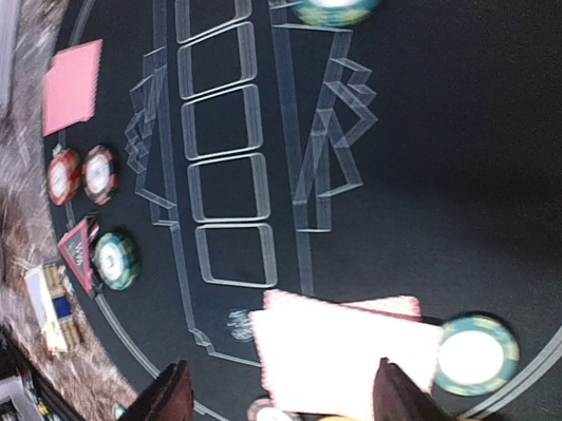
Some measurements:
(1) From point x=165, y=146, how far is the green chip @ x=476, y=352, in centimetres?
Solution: 20.0 cm
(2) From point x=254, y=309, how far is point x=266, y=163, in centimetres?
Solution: 7.9 cm
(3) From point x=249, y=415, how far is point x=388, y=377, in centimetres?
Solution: 15.6 cm
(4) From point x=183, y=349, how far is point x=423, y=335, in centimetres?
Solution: 15.8 cm
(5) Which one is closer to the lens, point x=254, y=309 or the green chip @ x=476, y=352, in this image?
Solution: The green chip @ x=476, y=352
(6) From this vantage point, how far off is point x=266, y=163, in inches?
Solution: 6.9 in
